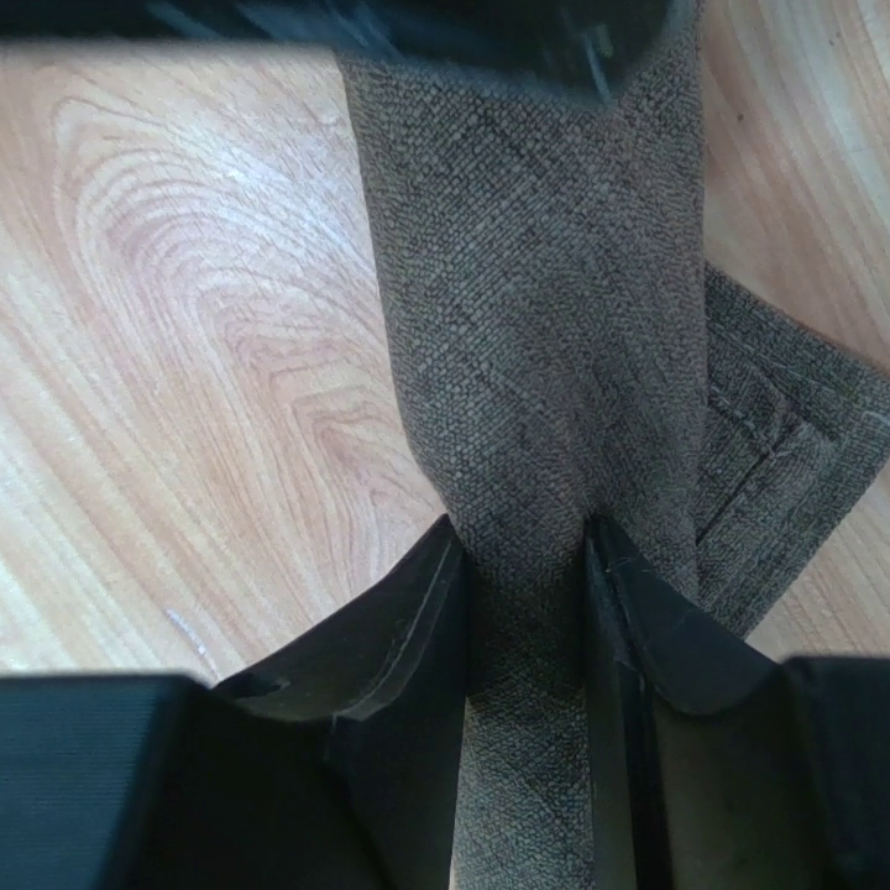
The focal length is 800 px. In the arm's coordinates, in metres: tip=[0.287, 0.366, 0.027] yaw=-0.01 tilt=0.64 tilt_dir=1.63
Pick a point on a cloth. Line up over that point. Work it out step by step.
Cloth: at (618, 393)
Where the gripper would land: (521, 534)
Gap right in the picture ≈ 0.017 m
Gap up in the picture ≈ 0.030 m
Picture right, in the arm's axes = (cos(yaw), sin(yaw)) = (cos(-0.01), sin(-0.01)) = (1.000, -0.010)
Picture up, in the arm's axes = (-sin(yaw), cos(yaw)) = (0.010, 1.000)
Move = gap right × picture right + gap up × picture up = 0.017 × (1.000, -0.010) + 0.030 × (0.010, 1.000) = (0.017, 0.030) m
Target = tip + move = (0.287, 0.366) + (0.017, 0.030) = (0.304, 0.396) m
Length of the move = √(0.017² + 0.030²) = 0.034 m
Already lined up (within 0.02 m)? 0.034 ≥ 0.02, so no
